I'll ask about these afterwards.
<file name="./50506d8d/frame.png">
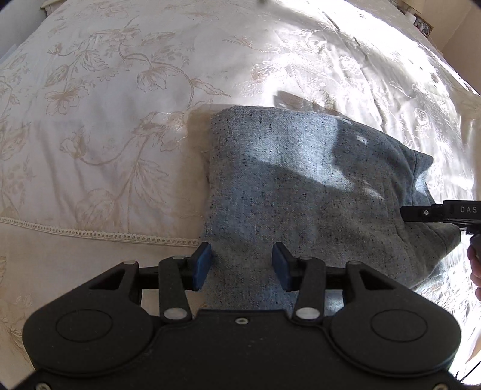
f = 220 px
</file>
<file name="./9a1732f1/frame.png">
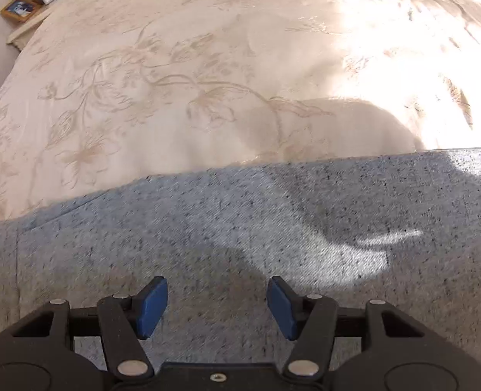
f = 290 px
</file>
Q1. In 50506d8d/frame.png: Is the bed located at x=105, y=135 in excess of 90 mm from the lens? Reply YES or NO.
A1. YES

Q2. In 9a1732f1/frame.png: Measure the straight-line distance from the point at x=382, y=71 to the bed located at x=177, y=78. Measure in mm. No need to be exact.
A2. ~189 mm

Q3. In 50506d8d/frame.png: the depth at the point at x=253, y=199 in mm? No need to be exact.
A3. The depth is 165 mm.

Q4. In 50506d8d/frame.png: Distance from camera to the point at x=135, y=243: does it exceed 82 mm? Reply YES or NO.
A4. YES

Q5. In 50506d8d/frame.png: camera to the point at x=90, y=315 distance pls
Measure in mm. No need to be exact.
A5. The point at x=90, y=315 sits about 49 mm away.

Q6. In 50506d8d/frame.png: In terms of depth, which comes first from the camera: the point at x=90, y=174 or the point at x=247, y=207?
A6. Pretty sure it's the point at x=247, y=207.

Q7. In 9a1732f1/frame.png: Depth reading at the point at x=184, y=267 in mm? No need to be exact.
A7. The depth is 167 mm.

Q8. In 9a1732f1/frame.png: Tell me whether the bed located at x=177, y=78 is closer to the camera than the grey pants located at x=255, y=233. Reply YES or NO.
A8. NO

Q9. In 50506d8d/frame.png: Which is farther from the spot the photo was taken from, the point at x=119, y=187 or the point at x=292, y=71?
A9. Farther: the point at x=292, y=71

